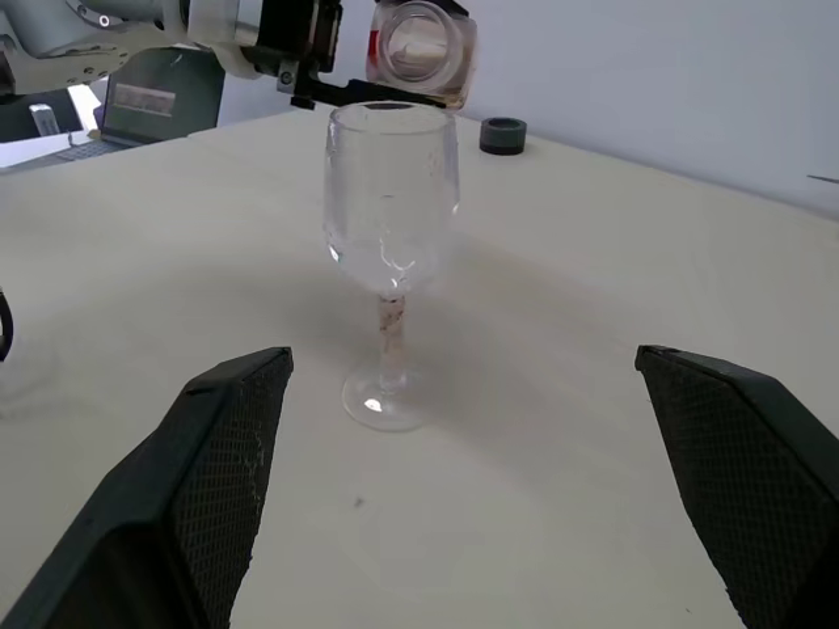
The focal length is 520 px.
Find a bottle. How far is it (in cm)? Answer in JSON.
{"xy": [424, 39], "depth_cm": 26.3}
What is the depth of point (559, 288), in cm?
43.7
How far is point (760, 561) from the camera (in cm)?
6.8
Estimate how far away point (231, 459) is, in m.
0.071
